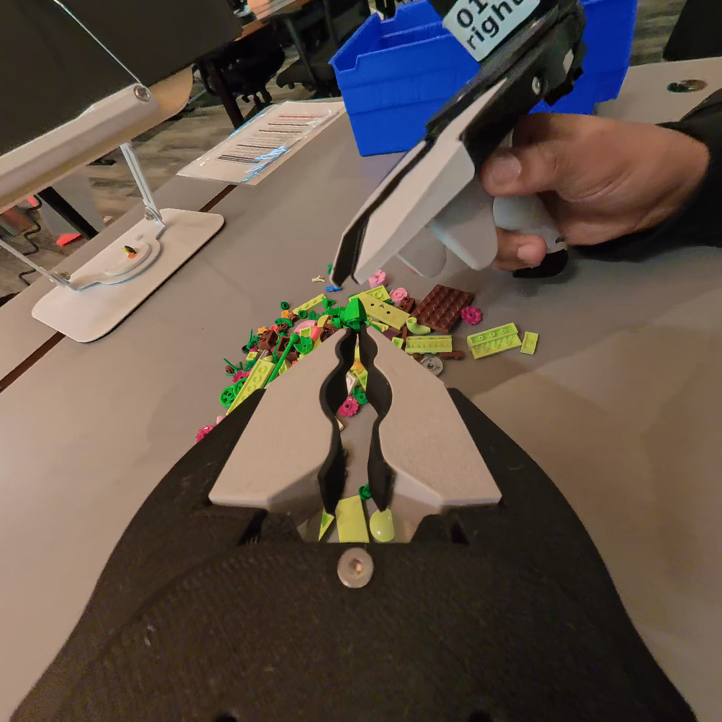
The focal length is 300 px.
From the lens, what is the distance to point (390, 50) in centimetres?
31.2

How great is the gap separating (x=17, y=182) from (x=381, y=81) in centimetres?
35.2

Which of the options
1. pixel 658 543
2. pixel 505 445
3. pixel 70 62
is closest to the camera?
pixel 505 445

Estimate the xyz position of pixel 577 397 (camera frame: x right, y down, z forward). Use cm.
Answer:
(12.9, 2.2, 18.1)

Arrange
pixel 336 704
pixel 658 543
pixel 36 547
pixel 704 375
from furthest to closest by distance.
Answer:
pixel 36 547 → pixel 704 375 → pixel 658 543 → pixel 336 704

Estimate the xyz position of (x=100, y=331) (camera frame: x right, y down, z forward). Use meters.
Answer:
(-0.276, -0.032, 0.320)

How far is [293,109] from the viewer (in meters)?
0.60

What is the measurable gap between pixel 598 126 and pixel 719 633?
228 millimetres

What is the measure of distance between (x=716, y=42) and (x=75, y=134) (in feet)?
8.42

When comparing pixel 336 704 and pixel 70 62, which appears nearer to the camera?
pixel 336 704

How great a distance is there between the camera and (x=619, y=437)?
16.5cm

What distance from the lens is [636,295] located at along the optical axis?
0.21m

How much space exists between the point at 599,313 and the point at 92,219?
244.9 cm

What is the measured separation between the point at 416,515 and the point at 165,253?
442mm

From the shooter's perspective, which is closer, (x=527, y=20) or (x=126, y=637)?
(x=126, y=637)

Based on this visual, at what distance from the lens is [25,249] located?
246.3cm

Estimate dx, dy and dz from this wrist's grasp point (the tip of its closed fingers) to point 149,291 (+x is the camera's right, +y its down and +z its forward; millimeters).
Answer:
(-239, -63, 188)

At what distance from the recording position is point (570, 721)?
0.04 meters

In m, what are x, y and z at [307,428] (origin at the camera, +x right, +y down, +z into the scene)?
(-0.014, 0.018, 0.081)

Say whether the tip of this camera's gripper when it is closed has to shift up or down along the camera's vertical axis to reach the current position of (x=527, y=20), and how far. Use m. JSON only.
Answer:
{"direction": "up", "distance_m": 0.157}

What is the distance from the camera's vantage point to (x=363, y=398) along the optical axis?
0.21m

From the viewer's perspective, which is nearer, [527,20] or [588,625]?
[588,625]

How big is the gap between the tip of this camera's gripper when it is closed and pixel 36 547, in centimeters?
26.3

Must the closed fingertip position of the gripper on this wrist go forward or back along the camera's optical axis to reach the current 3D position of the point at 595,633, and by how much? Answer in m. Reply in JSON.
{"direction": "back", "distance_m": 0.109}

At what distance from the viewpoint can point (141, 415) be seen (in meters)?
0.25

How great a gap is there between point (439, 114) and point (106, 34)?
0.991 feet

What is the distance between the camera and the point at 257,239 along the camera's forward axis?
1.188 ft
